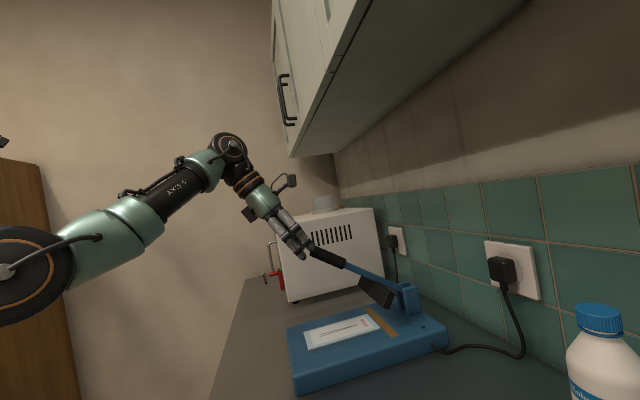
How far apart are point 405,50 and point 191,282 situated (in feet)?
4.200

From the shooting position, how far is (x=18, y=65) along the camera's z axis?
3.650 ft

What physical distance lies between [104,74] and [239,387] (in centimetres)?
144.3

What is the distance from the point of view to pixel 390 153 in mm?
791

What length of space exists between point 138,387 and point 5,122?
4.278 ft

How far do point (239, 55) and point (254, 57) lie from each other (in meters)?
0.075

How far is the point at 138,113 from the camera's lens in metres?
1.203

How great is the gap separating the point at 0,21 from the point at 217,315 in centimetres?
161.1

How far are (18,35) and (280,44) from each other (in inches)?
48.12

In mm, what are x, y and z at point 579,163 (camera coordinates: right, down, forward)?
(336, -47, 330)

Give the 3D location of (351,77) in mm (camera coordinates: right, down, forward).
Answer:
(61, -236, 490)

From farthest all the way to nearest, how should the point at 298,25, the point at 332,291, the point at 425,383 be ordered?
1. the point at 332,291
2. the point at 298,25
3. the point at 425,383

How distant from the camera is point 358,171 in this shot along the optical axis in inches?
42.30

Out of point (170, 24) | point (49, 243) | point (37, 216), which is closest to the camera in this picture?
point (49, 243)

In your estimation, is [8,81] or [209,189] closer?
[209,189]

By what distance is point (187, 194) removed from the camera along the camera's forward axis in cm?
40.5

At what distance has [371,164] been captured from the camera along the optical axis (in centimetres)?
93.8

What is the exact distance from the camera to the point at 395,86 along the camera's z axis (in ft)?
1.880

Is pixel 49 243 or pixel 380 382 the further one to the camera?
pixel 380 382

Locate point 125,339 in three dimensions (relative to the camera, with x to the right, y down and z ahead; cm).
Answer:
(-88.7, 63.6, 116.1)

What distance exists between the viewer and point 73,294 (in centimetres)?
112.6

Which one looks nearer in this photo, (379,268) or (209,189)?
(209,189)

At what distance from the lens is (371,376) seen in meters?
0.444
